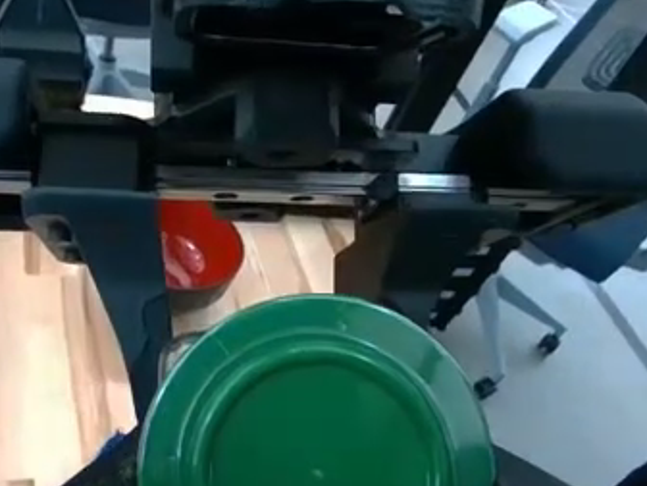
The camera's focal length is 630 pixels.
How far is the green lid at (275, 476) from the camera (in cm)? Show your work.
Real span ≈ 4.5 cm
Opposite edges: (139, 476), (491, 476)
Span in pixels = 491 - 139 = 352 px
Depth = focal length × real span / span in pixels = 630 × 4.5 / 352 = 8.1 cm
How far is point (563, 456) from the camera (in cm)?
178.4
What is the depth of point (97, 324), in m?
0.51
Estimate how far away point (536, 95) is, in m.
0.14
